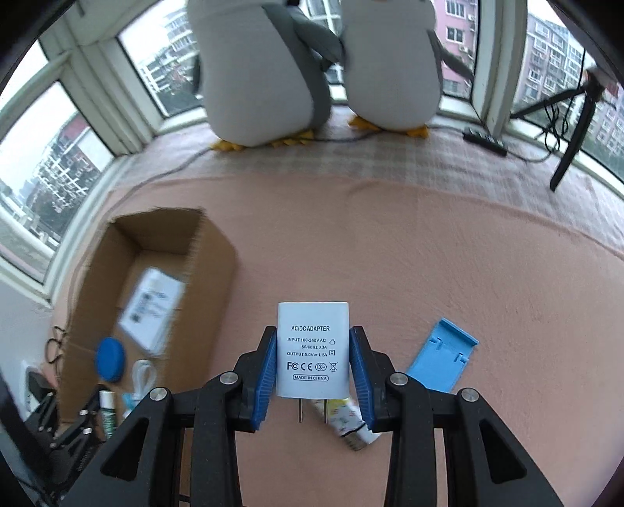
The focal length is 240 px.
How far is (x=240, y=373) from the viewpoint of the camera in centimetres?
7.9

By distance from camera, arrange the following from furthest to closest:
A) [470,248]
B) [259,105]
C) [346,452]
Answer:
[259,105] > [470,248] > [346,452]

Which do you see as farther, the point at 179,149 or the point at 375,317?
the point at 179,149

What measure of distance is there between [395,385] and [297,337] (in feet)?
0.165

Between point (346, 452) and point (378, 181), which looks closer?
point (346, 452)

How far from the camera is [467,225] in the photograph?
189 millimetres

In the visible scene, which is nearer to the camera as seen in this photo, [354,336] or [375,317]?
[354,336]

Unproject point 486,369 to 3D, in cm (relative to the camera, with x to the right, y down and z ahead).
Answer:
(13.1, 7.5, 13.6)

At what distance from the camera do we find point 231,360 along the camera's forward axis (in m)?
0.176

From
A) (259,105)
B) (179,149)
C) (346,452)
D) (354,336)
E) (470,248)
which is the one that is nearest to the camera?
(354,336)

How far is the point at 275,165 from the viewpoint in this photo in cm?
26.8

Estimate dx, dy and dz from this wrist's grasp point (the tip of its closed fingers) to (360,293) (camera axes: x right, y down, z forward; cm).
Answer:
(3.5, -1.9, 5.3)

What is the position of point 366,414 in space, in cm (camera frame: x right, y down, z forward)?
(1.8, 4.8, 6.8)

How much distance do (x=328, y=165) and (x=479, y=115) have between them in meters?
0.261

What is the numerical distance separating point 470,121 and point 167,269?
45.3cm

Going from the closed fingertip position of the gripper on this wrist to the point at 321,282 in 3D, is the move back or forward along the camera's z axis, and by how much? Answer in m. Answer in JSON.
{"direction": "forward", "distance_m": 0.062}

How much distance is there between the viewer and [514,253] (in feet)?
0.551

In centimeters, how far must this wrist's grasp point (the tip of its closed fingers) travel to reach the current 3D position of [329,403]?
5.3

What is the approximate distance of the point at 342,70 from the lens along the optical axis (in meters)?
0.211

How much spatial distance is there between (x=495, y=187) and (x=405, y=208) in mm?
127

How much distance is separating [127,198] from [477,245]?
0.517 m

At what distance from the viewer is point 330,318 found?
109 mm

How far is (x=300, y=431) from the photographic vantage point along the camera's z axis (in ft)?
0.475

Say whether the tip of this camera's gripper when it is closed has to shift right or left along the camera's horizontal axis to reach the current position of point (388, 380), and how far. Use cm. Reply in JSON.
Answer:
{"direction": "right", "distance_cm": 2.5}

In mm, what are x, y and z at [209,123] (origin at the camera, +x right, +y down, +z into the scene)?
(-147, -210, 273)

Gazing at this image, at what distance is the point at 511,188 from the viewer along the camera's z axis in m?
0.199

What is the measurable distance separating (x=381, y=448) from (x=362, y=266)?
0.142m
